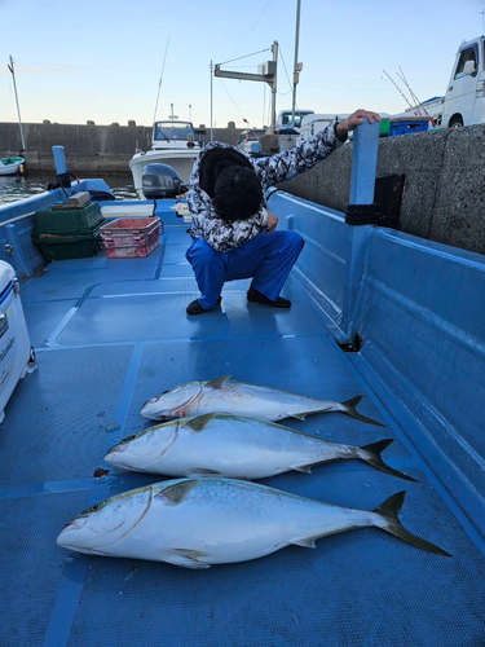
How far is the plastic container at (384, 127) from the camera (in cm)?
523.8
